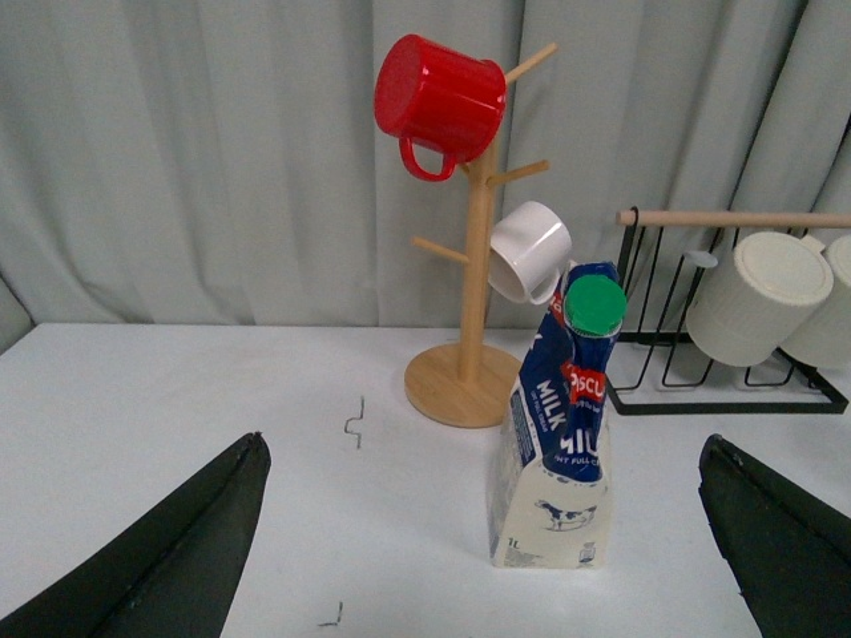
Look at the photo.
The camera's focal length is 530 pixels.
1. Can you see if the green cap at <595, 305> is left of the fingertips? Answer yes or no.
no
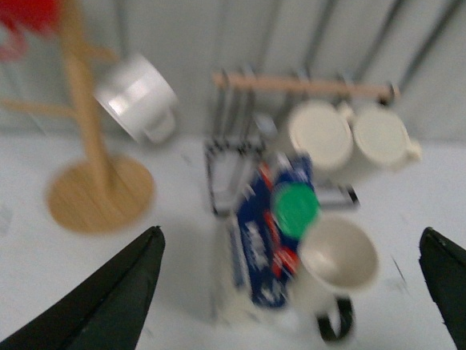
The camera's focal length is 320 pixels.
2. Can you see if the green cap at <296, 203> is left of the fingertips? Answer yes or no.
no
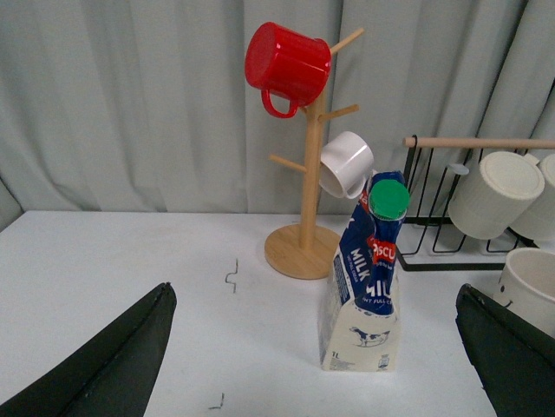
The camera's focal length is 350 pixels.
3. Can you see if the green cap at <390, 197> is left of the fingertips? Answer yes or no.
no
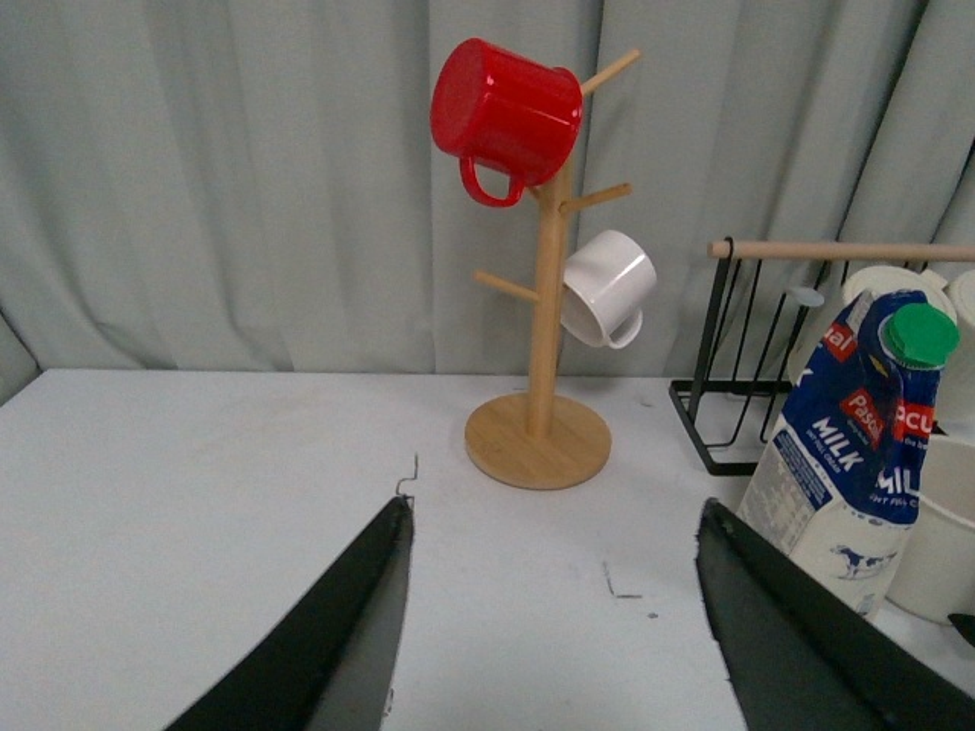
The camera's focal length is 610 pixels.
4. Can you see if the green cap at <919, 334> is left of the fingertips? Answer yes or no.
no
